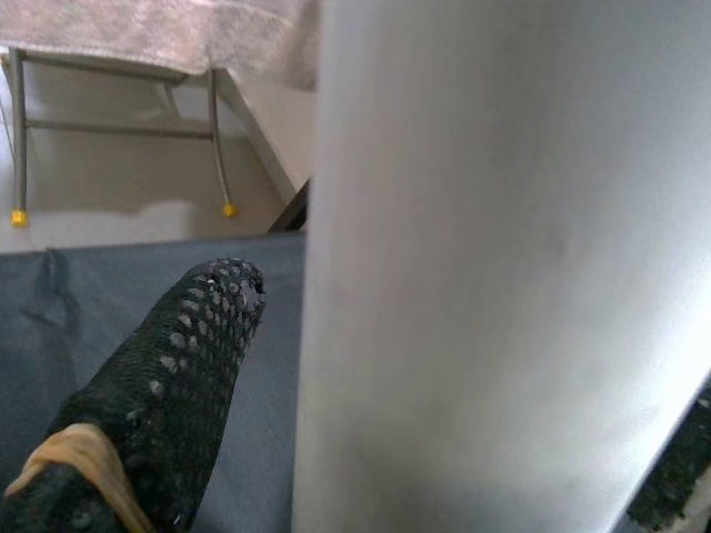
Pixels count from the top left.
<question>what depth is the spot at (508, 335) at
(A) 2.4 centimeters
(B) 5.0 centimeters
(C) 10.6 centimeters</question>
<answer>B</answer>
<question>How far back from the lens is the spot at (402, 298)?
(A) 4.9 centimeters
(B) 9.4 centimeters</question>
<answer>A</answer>
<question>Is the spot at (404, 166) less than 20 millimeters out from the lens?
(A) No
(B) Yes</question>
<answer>A</answer>
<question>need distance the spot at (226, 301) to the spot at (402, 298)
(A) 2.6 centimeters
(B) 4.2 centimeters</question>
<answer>B</answer>
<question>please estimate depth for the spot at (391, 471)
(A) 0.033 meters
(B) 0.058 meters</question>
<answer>B</answer>
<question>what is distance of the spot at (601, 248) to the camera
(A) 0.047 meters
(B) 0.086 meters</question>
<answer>A</answer>
